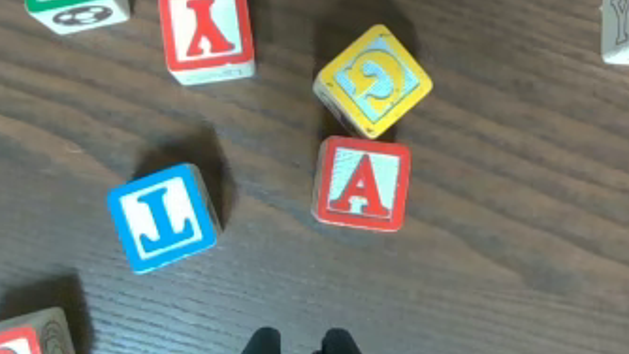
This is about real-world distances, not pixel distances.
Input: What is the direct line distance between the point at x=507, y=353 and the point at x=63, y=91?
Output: 204mm
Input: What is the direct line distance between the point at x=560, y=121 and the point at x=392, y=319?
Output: 104mm
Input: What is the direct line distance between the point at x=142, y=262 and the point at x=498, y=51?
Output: 160mm
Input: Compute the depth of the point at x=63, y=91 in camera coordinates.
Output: 235mm
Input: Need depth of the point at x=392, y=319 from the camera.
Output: 245mm
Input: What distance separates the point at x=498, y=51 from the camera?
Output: 248mm
